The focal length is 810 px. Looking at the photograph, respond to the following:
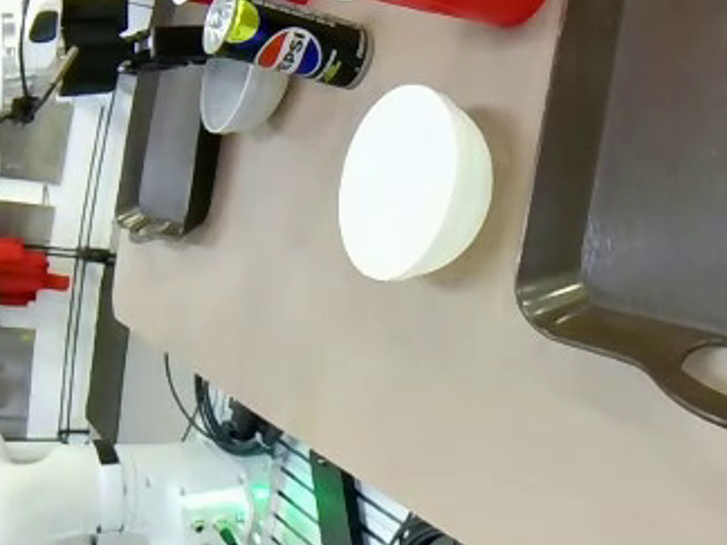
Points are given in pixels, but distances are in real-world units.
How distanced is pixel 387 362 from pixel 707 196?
25.6 cm

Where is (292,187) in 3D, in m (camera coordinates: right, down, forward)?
(-0.059, -0.072, 0.678)

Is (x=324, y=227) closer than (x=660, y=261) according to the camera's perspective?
No

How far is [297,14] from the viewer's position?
22.06 inches

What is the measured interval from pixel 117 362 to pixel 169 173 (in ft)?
12.387

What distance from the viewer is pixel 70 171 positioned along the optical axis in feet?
13.781

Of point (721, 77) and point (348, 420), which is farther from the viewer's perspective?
point (348, 420)

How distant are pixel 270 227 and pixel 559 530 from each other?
404 mm

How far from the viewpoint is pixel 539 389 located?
412 mm

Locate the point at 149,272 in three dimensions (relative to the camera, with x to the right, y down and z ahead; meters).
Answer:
(-0.265, -0.004, 0.987)

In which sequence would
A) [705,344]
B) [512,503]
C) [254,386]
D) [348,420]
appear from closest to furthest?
[705,344]
[512,503]
[348,420]
[254,386]

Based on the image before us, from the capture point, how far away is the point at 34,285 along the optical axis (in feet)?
13.581

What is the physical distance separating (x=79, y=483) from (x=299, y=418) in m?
0.429

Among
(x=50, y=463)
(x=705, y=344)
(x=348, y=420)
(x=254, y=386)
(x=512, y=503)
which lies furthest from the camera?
(x=50, y=463)

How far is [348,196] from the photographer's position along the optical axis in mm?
500

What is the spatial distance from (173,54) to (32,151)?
12.432ft

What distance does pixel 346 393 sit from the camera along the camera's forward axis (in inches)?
22.46

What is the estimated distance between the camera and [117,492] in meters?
0.953

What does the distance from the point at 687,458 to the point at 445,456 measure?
173 millimetres

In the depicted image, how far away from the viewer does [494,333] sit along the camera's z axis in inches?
17.61

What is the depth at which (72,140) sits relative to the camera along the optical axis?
4166mm

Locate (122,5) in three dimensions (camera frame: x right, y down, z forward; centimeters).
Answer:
(-21.3, -23.6, 67.3)

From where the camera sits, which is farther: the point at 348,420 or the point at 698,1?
the point at 348,420
